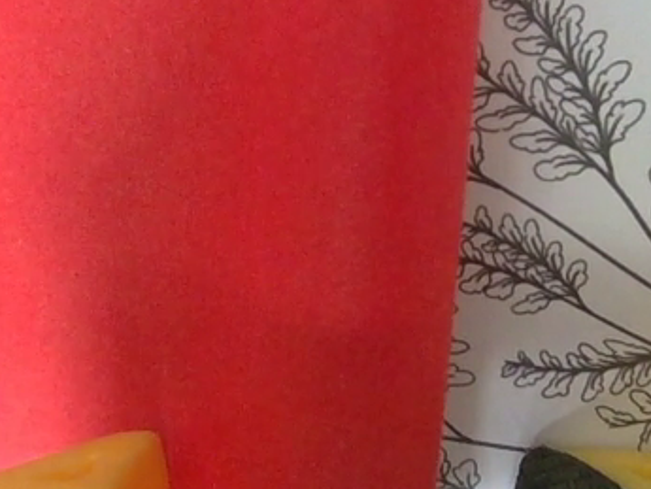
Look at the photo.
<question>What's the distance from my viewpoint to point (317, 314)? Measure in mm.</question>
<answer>78 millimetres</answer>
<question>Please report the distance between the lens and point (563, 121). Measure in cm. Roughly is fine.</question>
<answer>7 centimetres</answer>
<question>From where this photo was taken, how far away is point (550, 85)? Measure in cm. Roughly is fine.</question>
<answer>7 centimetres</answer>
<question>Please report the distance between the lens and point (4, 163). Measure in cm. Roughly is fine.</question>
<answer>9 centimetres</answer>
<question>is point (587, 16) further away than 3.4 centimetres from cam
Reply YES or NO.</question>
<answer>YES</answer>
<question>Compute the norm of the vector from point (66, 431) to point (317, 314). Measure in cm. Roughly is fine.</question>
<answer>4 centimetres</answer>
